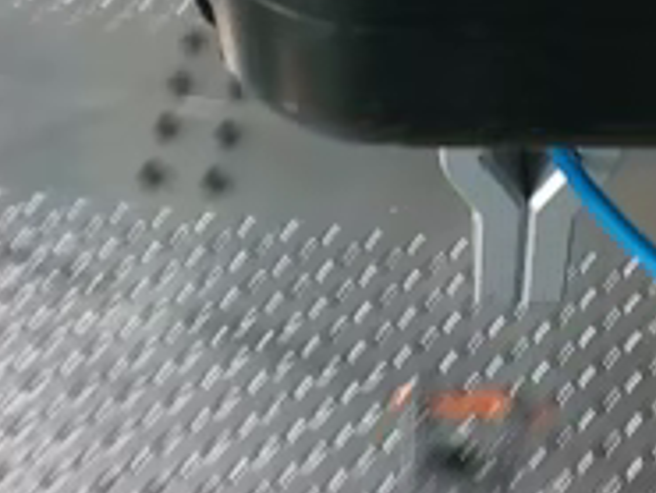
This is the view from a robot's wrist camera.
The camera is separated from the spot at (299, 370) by 46.9 centimeters.
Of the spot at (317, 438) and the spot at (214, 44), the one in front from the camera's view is the spot at (317, 438).
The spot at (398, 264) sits 49.6 centimeters from the camera.
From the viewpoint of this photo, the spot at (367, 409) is 45.7 centimeters away.
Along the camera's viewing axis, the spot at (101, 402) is 46.7 centimeters out.
